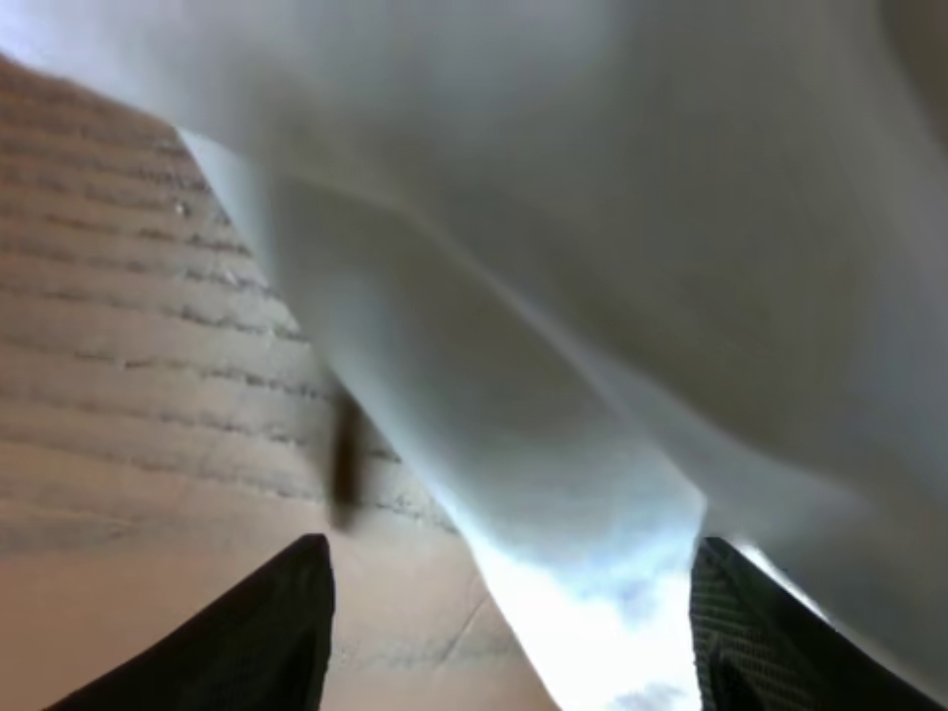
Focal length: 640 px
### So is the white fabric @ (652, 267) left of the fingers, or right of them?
right

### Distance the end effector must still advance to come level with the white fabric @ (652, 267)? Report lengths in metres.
0.006

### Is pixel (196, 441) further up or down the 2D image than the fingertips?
up

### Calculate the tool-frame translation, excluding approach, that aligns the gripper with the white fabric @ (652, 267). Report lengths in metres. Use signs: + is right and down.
(0.018, -0.047)

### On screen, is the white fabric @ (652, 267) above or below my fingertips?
above

